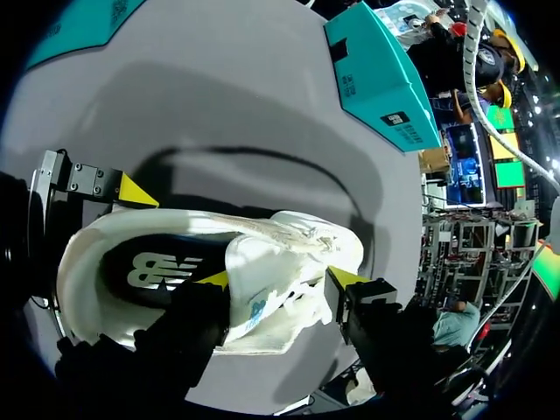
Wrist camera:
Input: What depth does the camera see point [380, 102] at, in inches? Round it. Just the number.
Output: 10
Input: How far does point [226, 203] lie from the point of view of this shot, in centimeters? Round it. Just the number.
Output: 18
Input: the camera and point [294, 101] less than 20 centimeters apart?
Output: no
